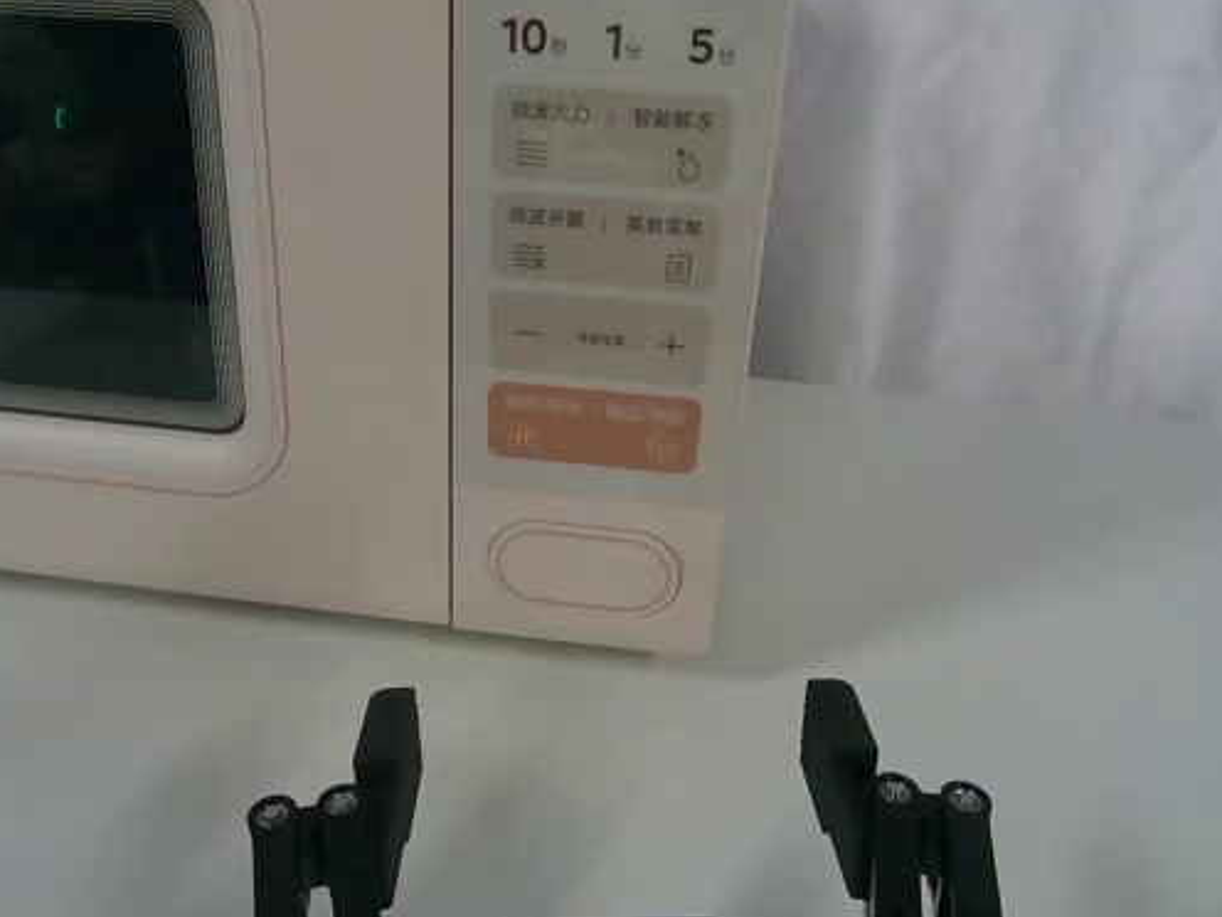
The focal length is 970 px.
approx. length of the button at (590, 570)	5.6 cm.
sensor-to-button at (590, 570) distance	28.9 cm.
